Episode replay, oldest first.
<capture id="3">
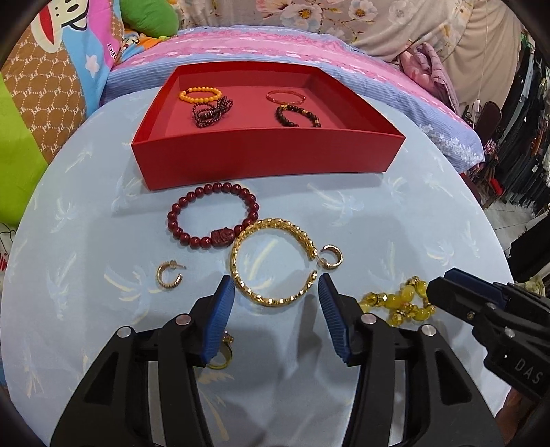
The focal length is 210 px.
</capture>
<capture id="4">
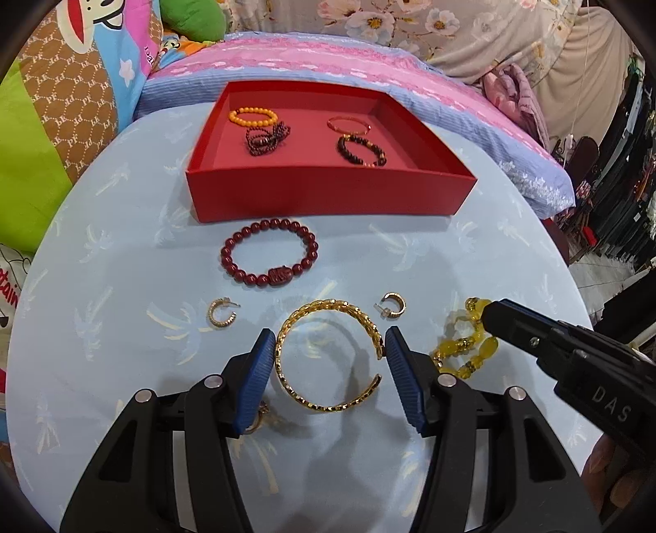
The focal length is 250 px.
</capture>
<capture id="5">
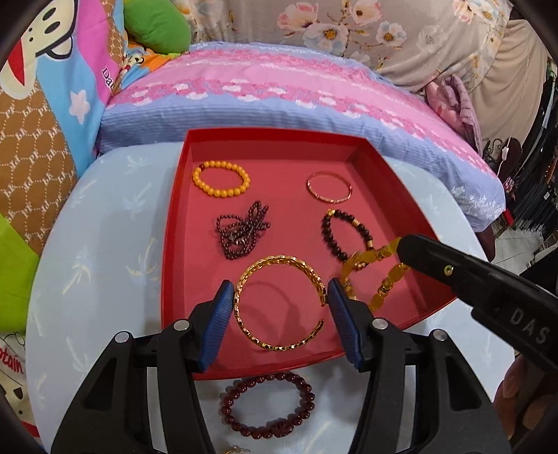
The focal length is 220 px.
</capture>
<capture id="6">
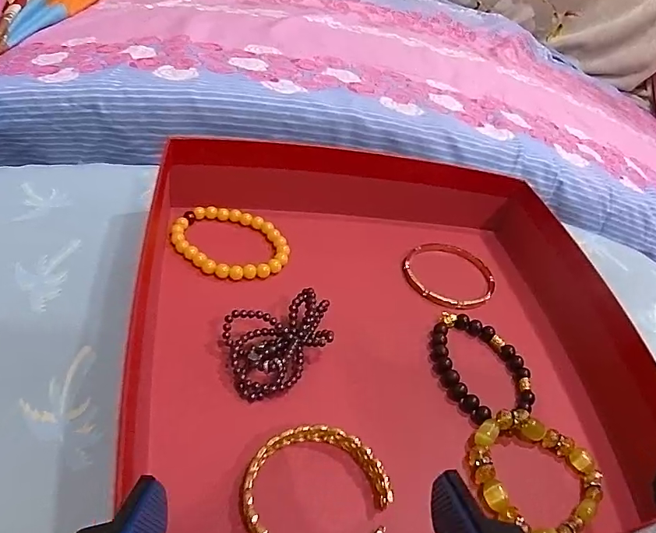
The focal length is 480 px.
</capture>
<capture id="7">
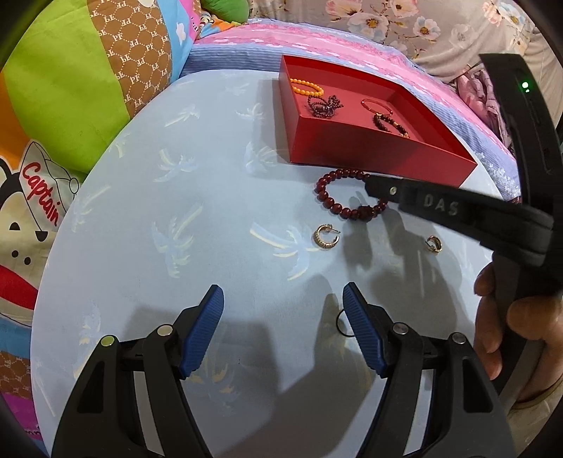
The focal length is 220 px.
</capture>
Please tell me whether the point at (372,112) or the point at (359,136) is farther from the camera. The point at (372,112).
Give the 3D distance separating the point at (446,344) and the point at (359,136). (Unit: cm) 16.2 centimetres.
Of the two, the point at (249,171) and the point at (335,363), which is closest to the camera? The point at (335,363).
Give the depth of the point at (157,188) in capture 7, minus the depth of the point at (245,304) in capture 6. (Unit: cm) -7.9 centimetres.
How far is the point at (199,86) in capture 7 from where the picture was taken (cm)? 27.3 centimetres.
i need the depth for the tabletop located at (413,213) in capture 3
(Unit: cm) 18.3 centimetres.
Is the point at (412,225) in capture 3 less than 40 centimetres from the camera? Yep.
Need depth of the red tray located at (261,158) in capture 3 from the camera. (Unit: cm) 15.8 centimetres.
